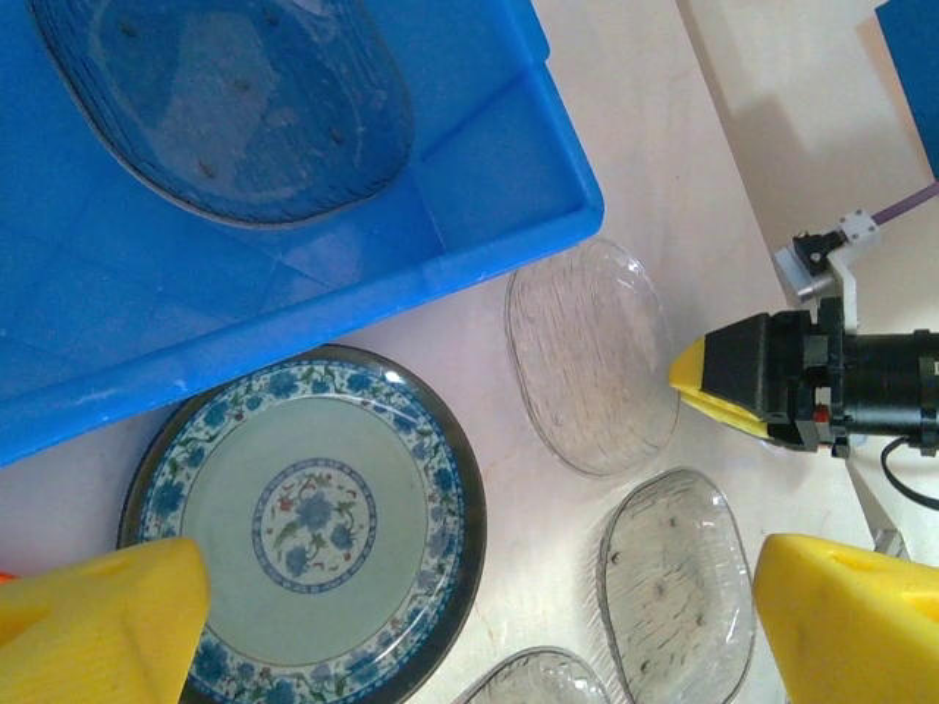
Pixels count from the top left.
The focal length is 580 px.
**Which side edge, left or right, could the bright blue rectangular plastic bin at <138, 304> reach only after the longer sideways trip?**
right

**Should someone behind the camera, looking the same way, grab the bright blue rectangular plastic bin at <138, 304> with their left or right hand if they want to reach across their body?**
right

